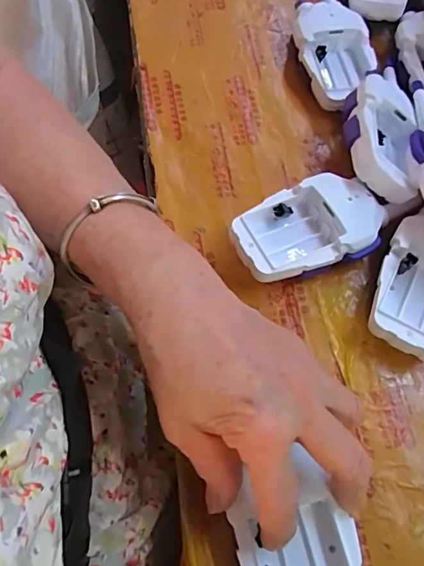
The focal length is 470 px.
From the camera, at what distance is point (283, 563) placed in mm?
260

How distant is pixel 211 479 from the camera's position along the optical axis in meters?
0.243

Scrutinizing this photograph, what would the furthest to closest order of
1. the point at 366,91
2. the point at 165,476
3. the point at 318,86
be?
the point at 318,86, the point at 366,91, the point at 165,476

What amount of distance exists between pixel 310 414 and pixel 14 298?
5.51 inches

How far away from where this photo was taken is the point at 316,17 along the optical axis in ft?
1.344

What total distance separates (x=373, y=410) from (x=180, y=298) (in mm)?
158

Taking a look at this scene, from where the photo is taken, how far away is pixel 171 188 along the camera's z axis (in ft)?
1.227

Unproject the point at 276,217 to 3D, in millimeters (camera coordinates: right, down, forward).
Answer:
(47, -49, 339)

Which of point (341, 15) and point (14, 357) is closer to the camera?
point (14, 357)

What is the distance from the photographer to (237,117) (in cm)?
40.3

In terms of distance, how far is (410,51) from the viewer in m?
0.401

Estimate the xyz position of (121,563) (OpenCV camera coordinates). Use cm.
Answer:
(-5.1, 15.7, 27.1)

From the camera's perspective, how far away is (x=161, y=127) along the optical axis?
0.394m

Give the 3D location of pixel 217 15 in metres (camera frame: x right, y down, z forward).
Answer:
(0.006, -0.268, 0.456)

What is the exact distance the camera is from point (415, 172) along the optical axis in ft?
1.050

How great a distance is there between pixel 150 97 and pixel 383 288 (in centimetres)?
25.7

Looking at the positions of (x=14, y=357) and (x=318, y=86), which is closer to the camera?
(x=14, y=357)

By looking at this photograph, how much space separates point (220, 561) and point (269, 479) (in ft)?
0.322

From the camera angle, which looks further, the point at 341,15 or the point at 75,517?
the point at 341,15

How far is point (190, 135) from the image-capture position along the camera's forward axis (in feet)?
1.283

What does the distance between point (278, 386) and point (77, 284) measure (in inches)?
6.42

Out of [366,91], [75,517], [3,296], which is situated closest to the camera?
[3,296]

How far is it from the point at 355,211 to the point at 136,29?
0.928 feet
